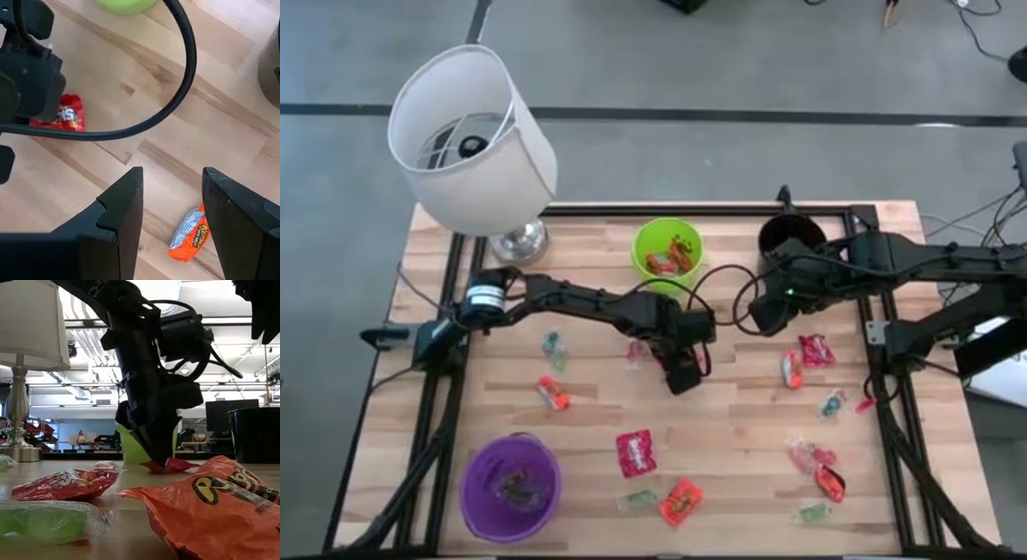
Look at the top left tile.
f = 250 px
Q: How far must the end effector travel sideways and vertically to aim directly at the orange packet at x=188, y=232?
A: right: 2.9 centimetres, then down: 15.4 centimetres
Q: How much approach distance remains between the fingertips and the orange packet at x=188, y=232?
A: 14.8 centimetres
